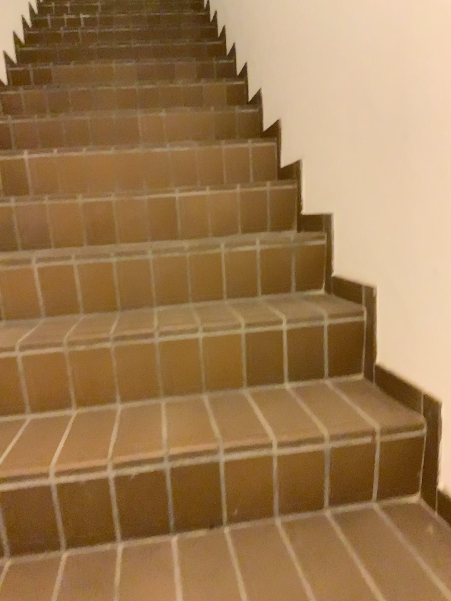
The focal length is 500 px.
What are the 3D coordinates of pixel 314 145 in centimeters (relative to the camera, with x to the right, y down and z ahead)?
(29, -48, 162)

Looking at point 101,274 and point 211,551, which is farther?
point 101,274

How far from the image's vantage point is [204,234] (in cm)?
170

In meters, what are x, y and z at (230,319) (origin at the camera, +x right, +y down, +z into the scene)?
(0.01, 0.06, 1.27)

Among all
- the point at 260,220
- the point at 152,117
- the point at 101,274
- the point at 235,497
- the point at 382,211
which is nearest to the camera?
the point at 235,497

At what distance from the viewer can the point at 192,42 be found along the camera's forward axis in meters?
3.01

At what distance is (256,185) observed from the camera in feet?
5.93

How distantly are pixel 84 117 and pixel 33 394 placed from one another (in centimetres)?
153

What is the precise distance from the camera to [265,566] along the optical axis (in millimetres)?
892

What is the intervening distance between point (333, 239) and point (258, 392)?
1.84 ft

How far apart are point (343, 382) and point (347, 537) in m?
0.41

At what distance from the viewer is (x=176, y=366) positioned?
124cm

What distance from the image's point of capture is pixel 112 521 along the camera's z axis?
948 mm

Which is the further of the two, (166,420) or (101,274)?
(101,274)

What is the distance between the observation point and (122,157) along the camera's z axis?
6.59 ft

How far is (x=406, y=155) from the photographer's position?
1041 mm

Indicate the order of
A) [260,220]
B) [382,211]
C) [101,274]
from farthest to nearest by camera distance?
[260,220], [101,274], [382,211]

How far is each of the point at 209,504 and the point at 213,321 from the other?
434 millimetres

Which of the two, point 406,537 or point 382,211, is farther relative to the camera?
point 382,211

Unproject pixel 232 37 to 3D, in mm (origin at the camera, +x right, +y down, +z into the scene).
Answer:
(45, -1440, 2818)

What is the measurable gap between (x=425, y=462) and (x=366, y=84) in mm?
881

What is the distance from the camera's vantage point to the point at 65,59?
2791 millimetres

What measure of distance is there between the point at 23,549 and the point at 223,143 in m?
1.59
